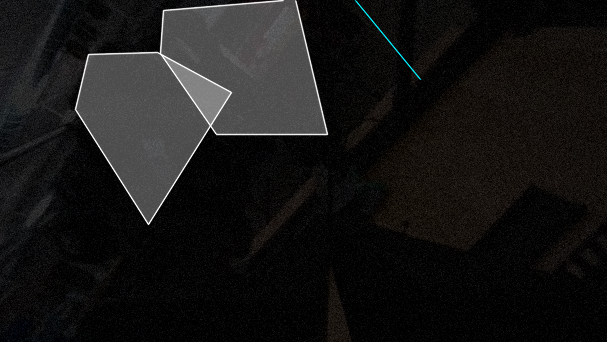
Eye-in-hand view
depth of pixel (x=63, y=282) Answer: approx. 401.3cm
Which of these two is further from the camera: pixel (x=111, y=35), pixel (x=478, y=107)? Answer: pixel (x=111, y=35)
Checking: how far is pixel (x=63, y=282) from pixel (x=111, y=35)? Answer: approx. 327.6cm
